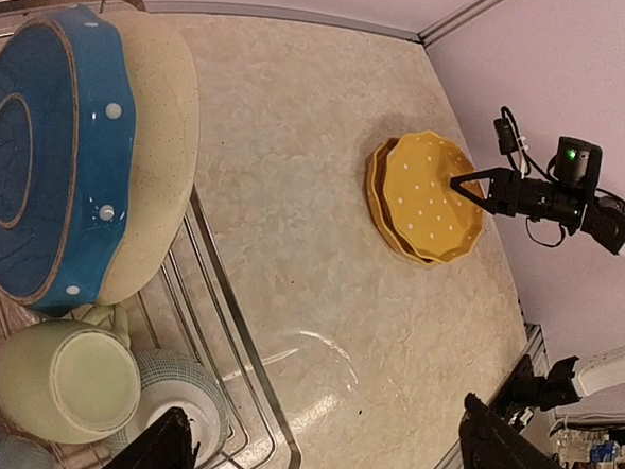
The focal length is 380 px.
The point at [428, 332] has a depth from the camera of 51.5 cm.
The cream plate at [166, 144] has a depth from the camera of 17.3 cm.
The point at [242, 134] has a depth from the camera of 40.6 cm.
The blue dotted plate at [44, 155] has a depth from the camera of 15.0 cm.
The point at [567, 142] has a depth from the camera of 42.3 cm.
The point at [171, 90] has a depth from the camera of 17.1 cm.
